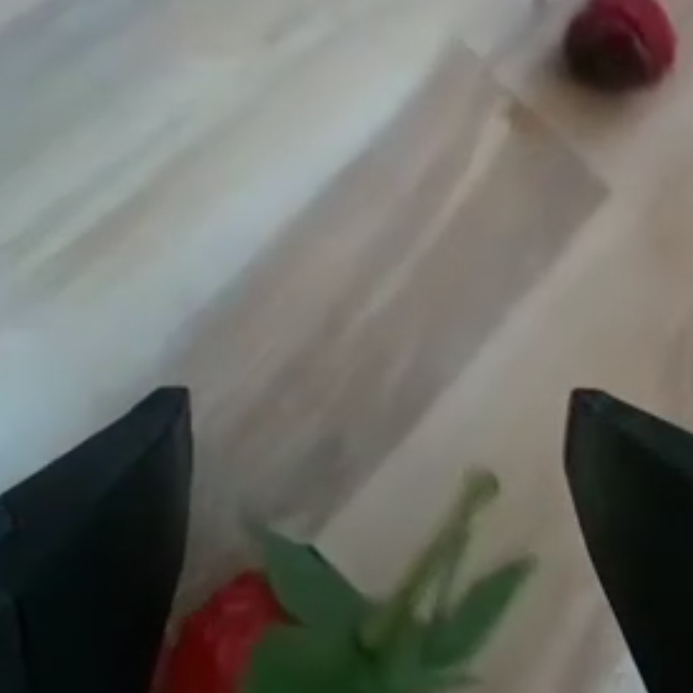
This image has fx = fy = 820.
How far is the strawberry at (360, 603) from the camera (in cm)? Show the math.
Actual span ≈ 3.9 cm
Opposite edges: (205, 603), (510, 603)
Span in the image = 510 − 205 = 305 px
Depth = focal length × actual span / span in the image = 820 × 3.9 / 305 = 10.5 cm
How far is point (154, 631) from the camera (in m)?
0.089
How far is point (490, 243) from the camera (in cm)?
12.5
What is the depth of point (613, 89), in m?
0.142
